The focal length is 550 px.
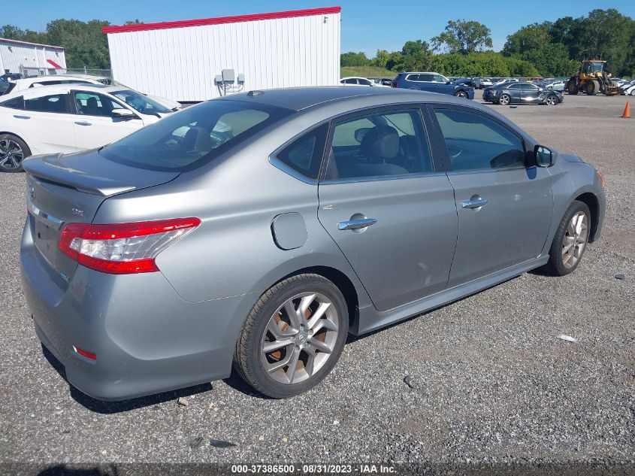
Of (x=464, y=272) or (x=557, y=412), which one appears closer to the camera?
(x=557, y=412)

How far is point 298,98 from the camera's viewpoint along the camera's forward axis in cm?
350

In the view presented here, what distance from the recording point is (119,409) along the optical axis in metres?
3.05

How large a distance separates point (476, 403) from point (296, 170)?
1.68 meters

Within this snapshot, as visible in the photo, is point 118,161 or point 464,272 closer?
point 118,161

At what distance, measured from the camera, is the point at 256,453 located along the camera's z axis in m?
2.73

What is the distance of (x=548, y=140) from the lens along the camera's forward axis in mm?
15812

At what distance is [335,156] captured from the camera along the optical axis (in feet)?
10.5

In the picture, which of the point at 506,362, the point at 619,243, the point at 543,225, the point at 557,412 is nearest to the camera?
the point at 557,412

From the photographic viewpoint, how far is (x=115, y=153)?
341 cm

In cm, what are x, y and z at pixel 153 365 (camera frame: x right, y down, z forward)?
(-78, 61, 262)

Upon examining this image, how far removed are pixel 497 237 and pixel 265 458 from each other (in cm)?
232

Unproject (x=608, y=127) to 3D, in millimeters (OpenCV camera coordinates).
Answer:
(10874, -4130, 20531)

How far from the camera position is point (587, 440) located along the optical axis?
2.85 m

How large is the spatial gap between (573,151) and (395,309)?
11967 mm

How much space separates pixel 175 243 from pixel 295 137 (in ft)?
3.11

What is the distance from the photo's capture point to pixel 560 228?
15.4 feet

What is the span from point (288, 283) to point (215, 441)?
2.89 feet

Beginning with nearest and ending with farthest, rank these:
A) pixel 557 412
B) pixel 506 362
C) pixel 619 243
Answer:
pixel 557 412, pixel 506 362, pixel 619 243

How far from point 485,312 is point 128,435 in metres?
2.78

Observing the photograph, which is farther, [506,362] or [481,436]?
[506,362]

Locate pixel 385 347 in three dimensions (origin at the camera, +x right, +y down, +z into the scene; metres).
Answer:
(0.47, 0.76, 3.78)

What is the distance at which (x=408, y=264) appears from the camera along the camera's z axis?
3.47 m
